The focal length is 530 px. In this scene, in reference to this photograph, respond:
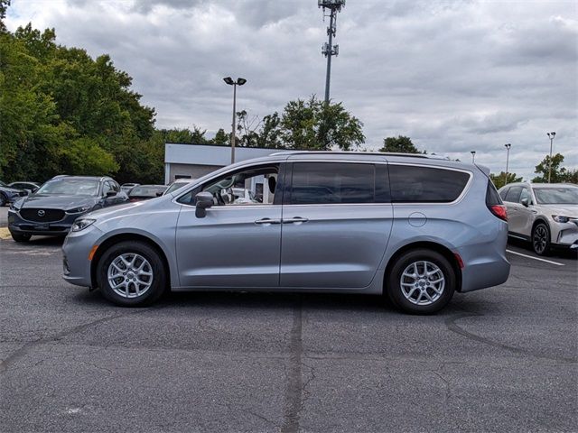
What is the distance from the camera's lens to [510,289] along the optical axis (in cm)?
791

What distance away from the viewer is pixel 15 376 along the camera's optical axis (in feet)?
12.8

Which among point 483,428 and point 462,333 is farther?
point 462,333

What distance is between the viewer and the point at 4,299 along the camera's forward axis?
6250 mm

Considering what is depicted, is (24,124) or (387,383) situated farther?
(24,124)

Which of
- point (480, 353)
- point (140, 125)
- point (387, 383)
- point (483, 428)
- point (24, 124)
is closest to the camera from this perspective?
point (483, 428)

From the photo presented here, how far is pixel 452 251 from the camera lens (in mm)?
5945

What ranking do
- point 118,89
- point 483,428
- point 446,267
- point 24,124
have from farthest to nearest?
point 118,89, point 24,124, point 446,267, point 483,428

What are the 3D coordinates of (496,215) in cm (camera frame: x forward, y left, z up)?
(614, -239, 2)

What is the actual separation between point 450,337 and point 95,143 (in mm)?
44382

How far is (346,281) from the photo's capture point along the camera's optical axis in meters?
5.94

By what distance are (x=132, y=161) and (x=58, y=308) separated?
57848 mm

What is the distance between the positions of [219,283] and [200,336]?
3.21ft

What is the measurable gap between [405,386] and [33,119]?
36.6m

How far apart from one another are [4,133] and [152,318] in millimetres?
27272

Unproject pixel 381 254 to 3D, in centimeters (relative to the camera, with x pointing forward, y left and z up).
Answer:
(592, -103, -43)

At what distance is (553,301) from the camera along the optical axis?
7.09 m

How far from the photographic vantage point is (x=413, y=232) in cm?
592

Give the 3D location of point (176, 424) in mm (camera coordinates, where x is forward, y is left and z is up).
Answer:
(3256, 686, -1270)

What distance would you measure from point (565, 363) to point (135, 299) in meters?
4.33

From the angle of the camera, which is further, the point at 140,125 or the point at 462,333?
the point at 140,125

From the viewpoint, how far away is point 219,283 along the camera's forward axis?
19.5 ft

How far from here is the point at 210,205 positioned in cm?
586
